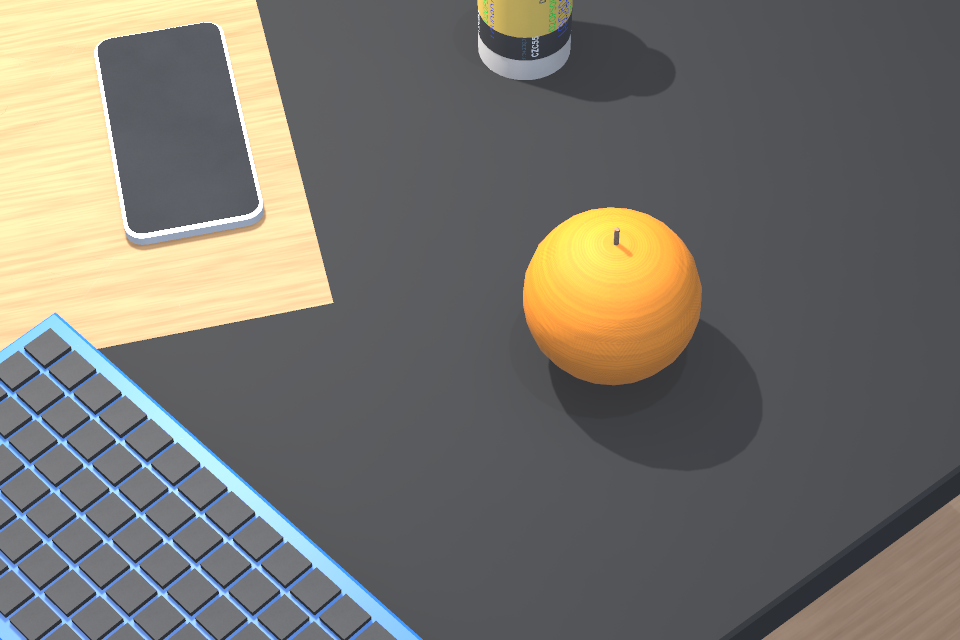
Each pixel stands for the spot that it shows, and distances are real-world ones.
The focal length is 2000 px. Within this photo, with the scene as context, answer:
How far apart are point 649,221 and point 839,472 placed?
0.147m

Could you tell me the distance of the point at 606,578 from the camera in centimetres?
89.5

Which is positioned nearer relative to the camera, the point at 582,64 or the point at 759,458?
the point at 759,458

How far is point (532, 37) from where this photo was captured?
3.480 ft

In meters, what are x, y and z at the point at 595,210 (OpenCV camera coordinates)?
(0.054, -0.051, 0.938)

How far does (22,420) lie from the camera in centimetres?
92.9

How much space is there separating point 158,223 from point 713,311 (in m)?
0.284

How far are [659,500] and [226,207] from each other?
0.274 m

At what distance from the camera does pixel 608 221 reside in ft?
3.031

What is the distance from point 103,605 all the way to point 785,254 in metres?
0.382

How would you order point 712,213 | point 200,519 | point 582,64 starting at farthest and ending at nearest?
point 582,64
point 712,213
point 200,519

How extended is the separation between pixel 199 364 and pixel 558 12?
27.0cm

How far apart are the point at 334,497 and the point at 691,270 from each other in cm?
19.6

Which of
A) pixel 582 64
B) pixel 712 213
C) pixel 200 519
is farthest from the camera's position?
pixel 582 64

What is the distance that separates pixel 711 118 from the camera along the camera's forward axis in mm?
1068

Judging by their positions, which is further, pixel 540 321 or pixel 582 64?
pixel 582 64

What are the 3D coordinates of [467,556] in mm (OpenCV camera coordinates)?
(-6, 107, 902)

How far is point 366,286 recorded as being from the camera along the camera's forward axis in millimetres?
998

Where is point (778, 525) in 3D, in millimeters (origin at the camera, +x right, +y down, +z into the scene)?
(136, 94, 911)

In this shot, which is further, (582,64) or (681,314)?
(582,64)

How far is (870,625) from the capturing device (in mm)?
1638

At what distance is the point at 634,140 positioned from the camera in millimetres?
1058

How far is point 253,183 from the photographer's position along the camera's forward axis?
1030 mm
